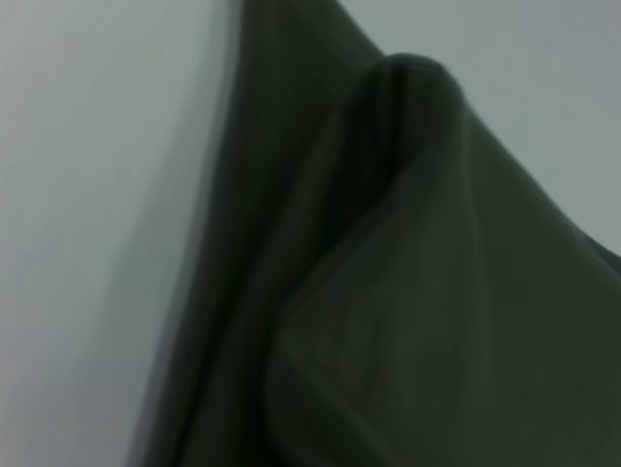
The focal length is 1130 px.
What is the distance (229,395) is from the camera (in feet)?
0.736

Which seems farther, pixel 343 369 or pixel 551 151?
pixel 551 151

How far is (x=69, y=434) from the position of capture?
0.208 m

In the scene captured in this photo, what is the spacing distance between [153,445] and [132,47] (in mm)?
97

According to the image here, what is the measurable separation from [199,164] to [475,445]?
0.091 metres

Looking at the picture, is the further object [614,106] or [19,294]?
[614,106]

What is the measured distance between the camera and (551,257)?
1.039ft

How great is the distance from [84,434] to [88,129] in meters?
0.069

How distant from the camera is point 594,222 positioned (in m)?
0.424

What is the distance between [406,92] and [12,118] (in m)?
0.099

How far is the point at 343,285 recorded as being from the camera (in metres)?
0.241

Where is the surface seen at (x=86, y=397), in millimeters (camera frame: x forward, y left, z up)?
(214, 43, -31)

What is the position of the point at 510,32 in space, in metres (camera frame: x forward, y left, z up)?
(0.434, -0.075, 0.076)

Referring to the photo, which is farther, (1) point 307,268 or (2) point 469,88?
(2) point 469,88

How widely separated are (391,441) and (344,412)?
1.5cm

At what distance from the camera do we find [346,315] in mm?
239

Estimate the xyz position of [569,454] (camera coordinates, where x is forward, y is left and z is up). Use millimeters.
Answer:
(300, -67, -57)

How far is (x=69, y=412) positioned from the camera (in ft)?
0.688

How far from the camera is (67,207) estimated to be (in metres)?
0.229

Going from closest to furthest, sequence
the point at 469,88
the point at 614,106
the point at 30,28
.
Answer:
the point at 30,28, the point at 469,88, the point at 614,106

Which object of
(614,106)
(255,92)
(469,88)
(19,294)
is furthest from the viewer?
(614,106)

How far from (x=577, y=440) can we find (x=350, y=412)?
101 mm

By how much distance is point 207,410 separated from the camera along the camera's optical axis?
0.221 meters
